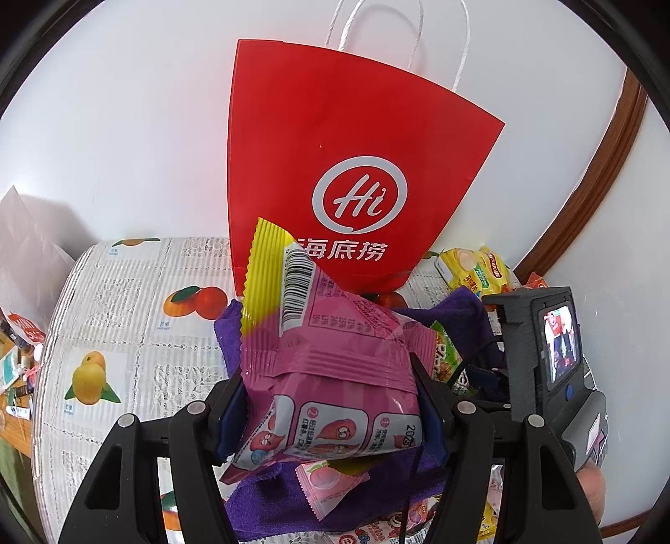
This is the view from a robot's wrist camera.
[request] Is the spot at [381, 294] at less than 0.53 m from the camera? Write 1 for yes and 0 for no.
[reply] 1
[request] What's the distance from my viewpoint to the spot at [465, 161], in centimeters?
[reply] approximately 18.5 cm
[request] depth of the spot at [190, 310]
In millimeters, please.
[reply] approximately 269 mm
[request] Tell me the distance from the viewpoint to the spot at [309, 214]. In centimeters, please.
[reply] approximately 21.5 cm
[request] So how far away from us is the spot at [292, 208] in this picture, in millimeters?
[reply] approximately 207 mm
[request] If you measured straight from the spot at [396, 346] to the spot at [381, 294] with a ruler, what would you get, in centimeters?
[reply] approximately 26.3 cm
